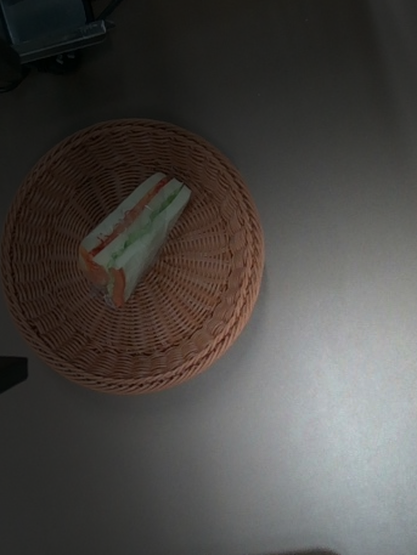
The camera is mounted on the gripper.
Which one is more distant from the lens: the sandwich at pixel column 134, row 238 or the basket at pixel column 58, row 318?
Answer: the basket
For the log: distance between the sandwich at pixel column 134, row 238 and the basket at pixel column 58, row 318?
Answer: 16.1cm
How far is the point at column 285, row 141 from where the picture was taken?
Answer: 53.0cm
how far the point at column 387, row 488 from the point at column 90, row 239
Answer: 39.8cm
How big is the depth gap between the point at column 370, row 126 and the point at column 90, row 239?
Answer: 8.4cm
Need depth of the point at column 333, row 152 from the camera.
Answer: 52.2cm
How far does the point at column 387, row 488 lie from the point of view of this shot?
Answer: 50.1cm
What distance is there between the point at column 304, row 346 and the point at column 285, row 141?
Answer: 22.7cm
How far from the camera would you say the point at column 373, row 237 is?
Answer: 51.3cm
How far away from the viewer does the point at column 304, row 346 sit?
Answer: 51.9cm
